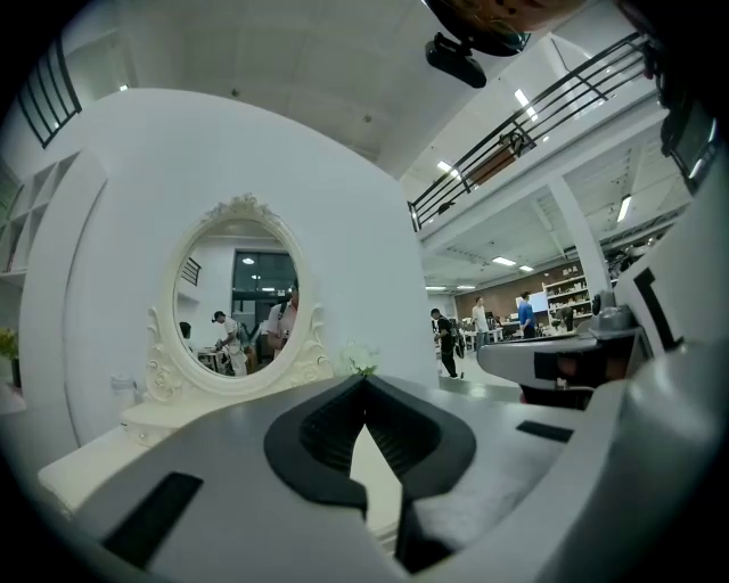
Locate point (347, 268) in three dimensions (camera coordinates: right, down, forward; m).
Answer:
(-0.069, -0.101, 0.748)

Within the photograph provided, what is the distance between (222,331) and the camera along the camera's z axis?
0.486 metres

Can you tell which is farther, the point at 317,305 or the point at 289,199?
the point at 289,199

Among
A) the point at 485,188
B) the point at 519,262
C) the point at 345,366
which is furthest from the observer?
the point at 519,262

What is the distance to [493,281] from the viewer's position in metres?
5.257

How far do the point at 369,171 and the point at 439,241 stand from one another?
8.658 feet

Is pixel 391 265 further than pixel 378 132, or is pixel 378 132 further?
pixel 378 132

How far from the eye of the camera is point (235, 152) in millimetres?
609

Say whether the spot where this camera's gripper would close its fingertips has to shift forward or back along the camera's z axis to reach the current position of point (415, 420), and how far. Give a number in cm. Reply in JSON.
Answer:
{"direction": "back", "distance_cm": 4.7}

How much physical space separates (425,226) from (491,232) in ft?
4.441

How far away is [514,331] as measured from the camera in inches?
191.41

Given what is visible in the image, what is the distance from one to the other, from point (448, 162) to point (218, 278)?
19.683 ft

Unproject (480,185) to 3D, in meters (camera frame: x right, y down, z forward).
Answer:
(2.146, -1.965, 2.534)

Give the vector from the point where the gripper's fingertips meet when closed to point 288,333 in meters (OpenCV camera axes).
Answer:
(-0.273, 0.095, 0.463)

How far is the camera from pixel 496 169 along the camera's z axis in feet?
7.053

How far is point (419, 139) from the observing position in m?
3.548

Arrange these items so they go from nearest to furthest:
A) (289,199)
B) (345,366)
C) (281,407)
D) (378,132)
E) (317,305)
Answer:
(281,407)
(345,366)
(317,305)
(289,199)
(378,132)

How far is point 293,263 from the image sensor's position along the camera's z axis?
641 mm

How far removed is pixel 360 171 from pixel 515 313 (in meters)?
6.853

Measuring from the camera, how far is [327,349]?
614mm

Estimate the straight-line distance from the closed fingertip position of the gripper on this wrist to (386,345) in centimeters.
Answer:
66.8

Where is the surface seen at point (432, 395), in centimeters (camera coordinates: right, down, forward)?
(3.5, 5.3, 7.6)

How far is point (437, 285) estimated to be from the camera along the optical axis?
450.4 cm

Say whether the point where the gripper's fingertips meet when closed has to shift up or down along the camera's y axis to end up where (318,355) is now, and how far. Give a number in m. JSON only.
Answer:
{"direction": "down", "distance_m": 0.173}

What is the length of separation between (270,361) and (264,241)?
0.455m

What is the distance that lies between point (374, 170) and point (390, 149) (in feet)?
14.825

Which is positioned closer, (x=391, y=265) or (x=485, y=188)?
(x=391, y=265)
